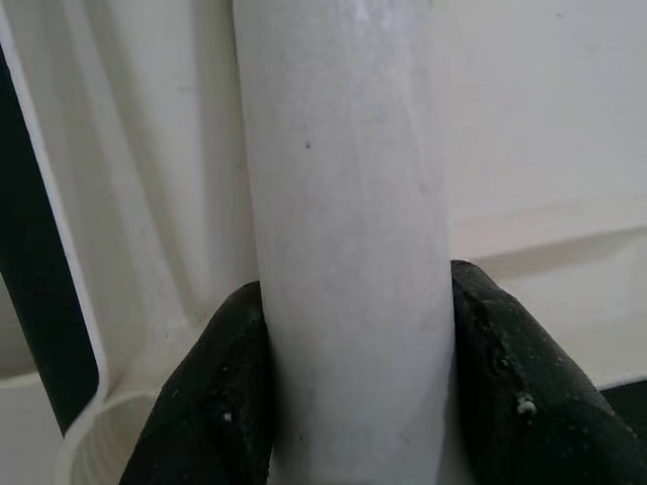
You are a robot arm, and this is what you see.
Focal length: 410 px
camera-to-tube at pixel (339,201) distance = 6.4 centimeters
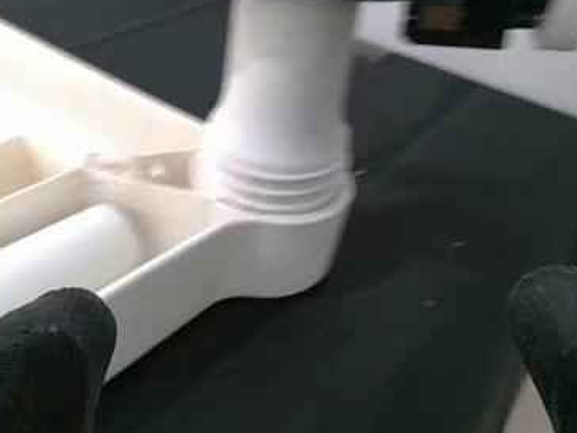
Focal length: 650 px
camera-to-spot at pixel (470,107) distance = 40.7 centimeters
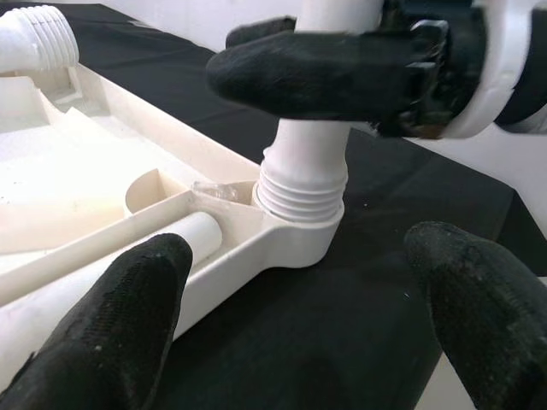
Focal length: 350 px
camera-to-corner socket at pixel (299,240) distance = 20.5 centimeters
